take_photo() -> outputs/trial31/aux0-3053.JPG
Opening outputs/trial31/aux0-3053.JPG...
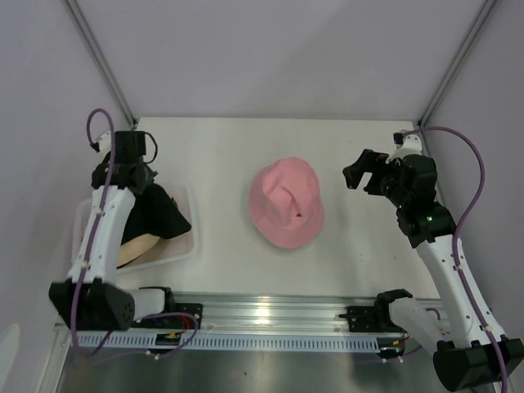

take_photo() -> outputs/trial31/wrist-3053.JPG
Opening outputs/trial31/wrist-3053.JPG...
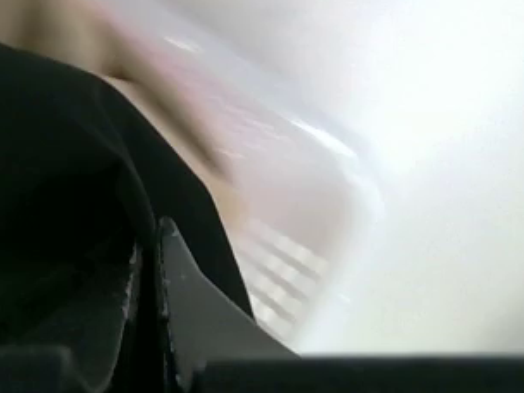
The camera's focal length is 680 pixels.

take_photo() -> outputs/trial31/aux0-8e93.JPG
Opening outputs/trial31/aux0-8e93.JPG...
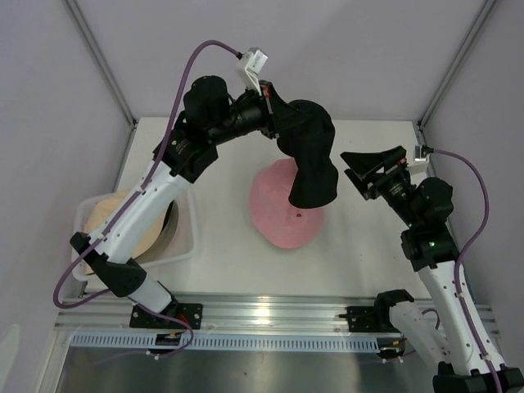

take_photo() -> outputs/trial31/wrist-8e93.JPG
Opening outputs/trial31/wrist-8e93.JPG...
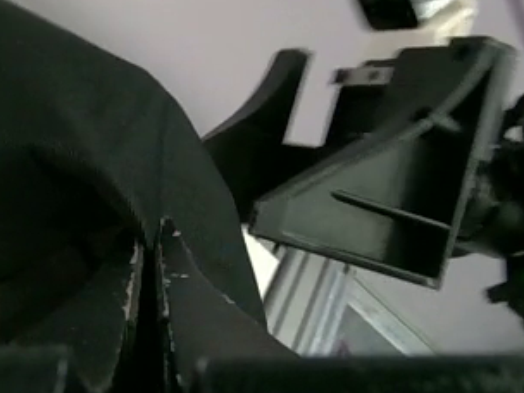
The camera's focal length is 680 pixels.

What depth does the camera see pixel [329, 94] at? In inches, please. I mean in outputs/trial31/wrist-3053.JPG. 14.4
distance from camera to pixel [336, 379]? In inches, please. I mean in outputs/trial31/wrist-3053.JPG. 1.4
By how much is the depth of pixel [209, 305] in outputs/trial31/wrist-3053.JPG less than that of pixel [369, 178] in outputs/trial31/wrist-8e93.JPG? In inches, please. 6.4
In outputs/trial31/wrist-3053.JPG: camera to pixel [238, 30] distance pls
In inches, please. 13.7
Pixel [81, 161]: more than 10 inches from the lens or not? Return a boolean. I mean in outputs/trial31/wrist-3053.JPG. false
